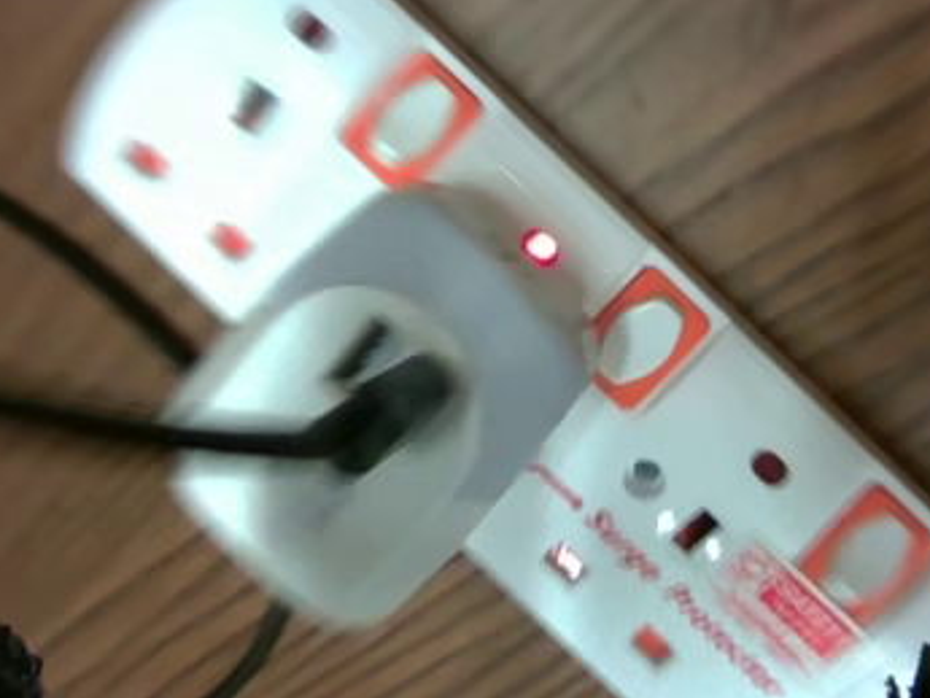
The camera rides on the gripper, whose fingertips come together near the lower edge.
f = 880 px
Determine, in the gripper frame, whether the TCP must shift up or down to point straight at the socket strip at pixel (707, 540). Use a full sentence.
To aim directly at the socket strip at pixel (707, 540), the end effector must shift, in its own frame, down.
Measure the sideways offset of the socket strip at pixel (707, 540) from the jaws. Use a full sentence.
Seen from the wrist camera, the socket strip at pixel (707, 540) is offset from the fingertips by 39 mm to the right.
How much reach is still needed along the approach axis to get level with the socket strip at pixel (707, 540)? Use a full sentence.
Along the tool axis, the socket strip at pixel (707, 540) sits beyond the tool tip by 56 mm.
